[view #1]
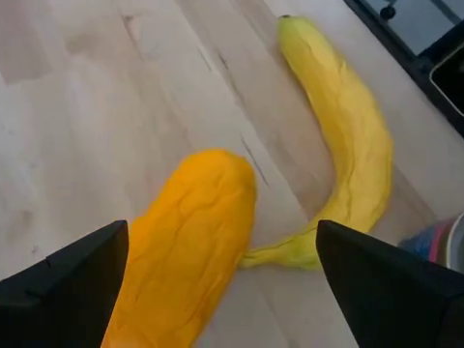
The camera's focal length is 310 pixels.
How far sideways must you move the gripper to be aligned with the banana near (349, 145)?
7.4 centimeters to the right
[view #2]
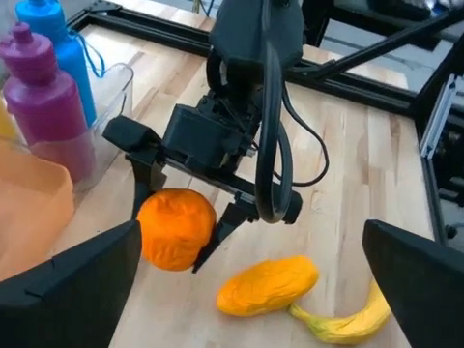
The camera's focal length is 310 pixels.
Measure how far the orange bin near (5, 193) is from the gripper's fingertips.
~41.0 centimeters
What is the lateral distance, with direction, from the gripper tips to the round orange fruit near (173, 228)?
5.5 centimeters to the left
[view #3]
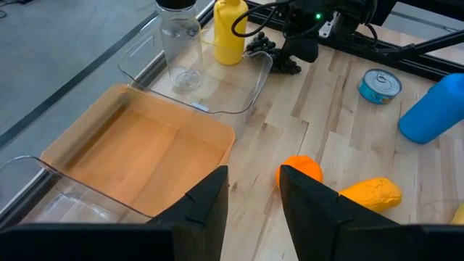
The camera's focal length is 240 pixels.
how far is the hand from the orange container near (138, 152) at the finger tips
~37.7 centimeters
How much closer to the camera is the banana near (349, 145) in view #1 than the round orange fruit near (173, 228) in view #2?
9.0 centimeters
